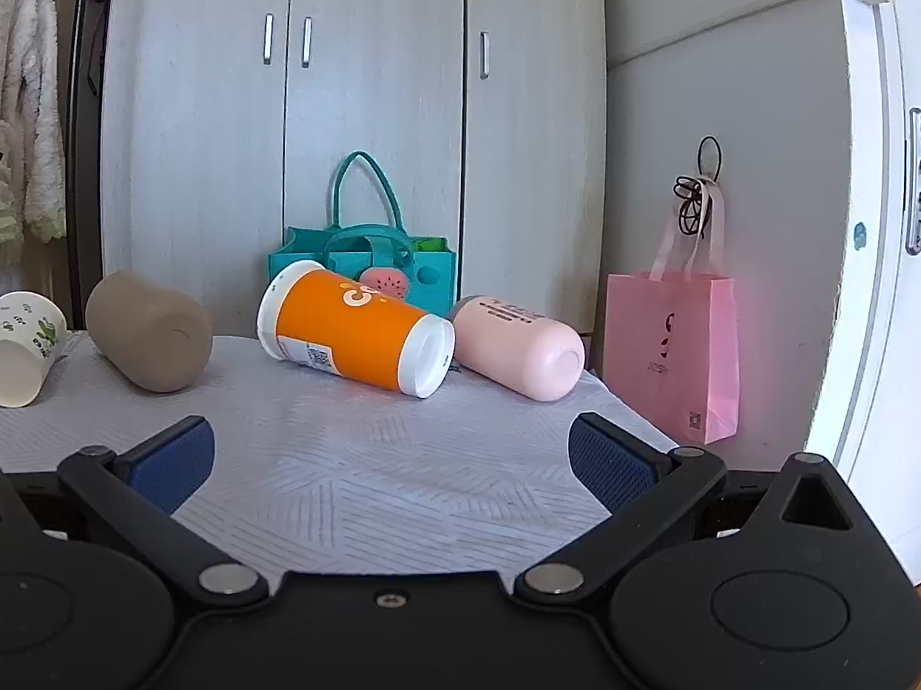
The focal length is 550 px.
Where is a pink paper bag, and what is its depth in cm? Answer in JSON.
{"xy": [675, 349], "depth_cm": 80.7}
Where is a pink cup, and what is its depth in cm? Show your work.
Pixel: (520, 345)
Opposite edges: (498, 383), (531, 311)
Apparent span = sqrt((531 - 498)^2 + (383 - 311)^2) = 79 px
True span ≈ 5.8 cm
Distance = focal length * true span / apparent span = 550 * 5.8 / 79 = 40.4 cm
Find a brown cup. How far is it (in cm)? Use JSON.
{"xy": [149, 331], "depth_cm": 34.4}
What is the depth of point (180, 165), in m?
0.927
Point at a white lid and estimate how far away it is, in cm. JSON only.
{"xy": [285, 299], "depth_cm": 41.1}
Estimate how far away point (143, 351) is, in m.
0.345
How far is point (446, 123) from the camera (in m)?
1.025
